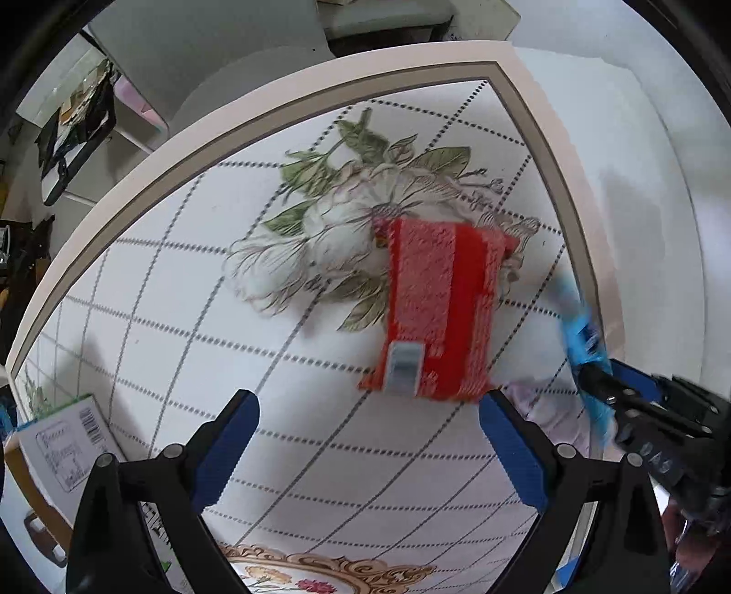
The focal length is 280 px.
Query: Verify: point (x=391, y=351) has smaller depth from the camera than point (x=145, y=359).
(A) No
(B) Yes
Result: B
Query: Tell me the distance from the viewpoint to point (x=389, y=98).
(A) 76 millimeters
(B) 140 millimeters
(C) 41 millimeters
Result: B
Query: Depth of point (x=374, y=244) from the viewer?
(A) 76 millimeters
(B) 151 millimeters
(C) 107 millimeters
(D) 212 millimeters
Result: B
Query: What's the distance to point (x=250, y=327) from the camera position?
(A) 153 millimeters
(B) 307 millimeters
(C) 1227 millimeters
(D) 614 millimeters
Result: A
Query: Say how far point (x=391, y=351) is from point (x=250, y=327).
(A) 84 millimeters
(B) 126 millimeters
Result: A
Query: What's the depth to point (x=244, y=224)?
(A) 689 millimeters
(B) 318 millimeters
(C) 146 millimeters
(D) 1496 millimeters
Result: C
Query: does the camera sit more than 60 millimeters from point (x=292, y=353)
(A) Yes
(B) No
Result: A
Query: What is the Euclidean distance between point (x=292, y=353) and point (x=374, y=244)?
(A) 139 millimeters
(B) 77 millimeters
(C) 250 millimeters
Result: B
